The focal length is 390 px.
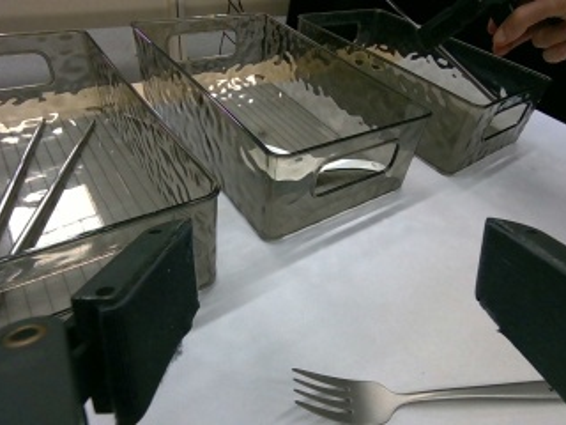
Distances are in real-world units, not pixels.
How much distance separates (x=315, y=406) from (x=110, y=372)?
0.522 ft

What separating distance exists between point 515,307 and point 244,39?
44.1cm

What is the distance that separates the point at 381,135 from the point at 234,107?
205mm

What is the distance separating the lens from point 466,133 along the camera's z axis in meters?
0.342

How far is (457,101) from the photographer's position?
337mm

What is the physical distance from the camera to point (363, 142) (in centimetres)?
26.5

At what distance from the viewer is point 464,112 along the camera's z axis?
335mm

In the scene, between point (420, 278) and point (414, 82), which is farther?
point (414, 82)

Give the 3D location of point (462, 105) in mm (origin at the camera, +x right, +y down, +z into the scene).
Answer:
(161, -96, 334)

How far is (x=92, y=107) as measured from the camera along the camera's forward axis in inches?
15.16

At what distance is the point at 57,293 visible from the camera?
0.769 ft

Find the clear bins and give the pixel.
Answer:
[287, 114]

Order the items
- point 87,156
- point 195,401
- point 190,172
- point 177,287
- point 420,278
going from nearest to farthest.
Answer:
1. point 177,287
2. point 195,401
3. point 190,172
4. point 420,278
5. point 87,156

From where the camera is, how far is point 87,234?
0.170 meters

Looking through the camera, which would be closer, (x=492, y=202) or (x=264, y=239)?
(x=264, y=239)

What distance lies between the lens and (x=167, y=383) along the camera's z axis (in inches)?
7.97

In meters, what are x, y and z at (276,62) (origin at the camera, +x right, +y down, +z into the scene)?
(-0.007, -0.179, 0.461)

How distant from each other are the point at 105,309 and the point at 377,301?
215mm
